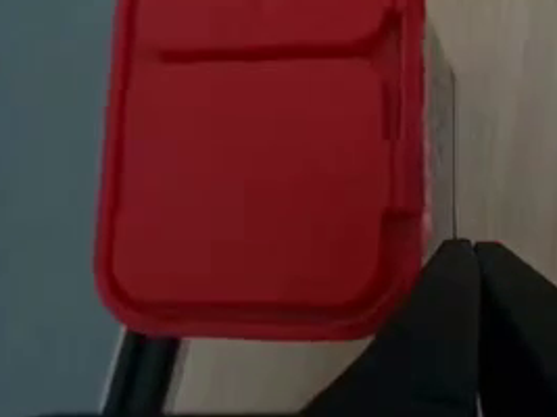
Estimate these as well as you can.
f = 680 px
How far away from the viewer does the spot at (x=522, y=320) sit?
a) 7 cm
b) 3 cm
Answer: a) 7 cm
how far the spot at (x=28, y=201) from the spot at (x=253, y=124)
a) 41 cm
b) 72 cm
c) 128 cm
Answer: c) 128 cm
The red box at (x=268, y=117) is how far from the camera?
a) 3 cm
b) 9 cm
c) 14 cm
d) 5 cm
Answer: b) 9 cm
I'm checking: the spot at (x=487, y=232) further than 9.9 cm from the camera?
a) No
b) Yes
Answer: b) Yes
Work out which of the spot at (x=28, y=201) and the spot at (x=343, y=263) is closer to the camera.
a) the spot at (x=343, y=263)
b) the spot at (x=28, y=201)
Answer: a) the spot at (x=343, y=263)
